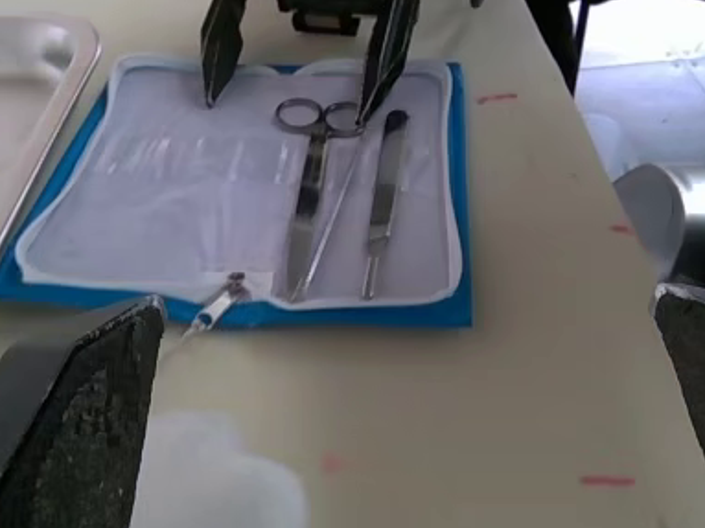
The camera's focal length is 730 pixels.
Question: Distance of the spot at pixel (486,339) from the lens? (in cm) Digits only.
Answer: 25.9

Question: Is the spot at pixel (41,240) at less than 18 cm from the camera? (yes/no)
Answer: no

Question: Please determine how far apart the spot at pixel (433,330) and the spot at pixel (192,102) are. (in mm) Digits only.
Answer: 174

